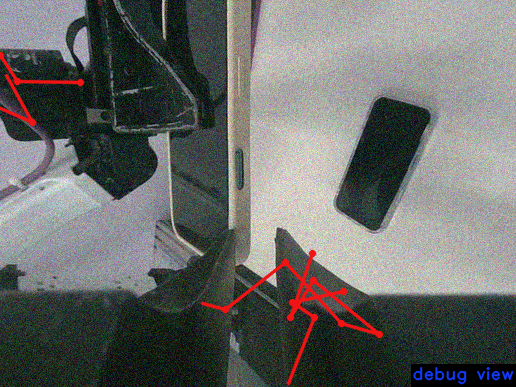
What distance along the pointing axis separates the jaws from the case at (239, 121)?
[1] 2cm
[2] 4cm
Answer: 2
